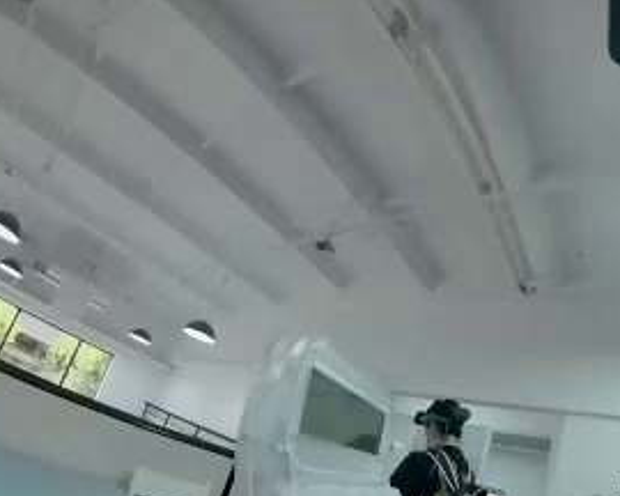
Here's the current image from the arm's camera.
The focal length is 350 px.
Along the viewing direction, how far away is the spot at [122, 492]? I'd say 92.7 cm.
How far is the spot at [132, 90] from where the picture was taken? Somewhere near 343.4 cm.
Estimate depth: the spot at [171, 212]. The depth is 501.6 cm.
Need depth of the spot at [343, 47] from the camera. Somewhere near 252.3 cm.
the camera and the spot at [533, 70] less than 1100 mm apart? No
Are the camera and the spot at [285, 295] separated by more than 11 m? No
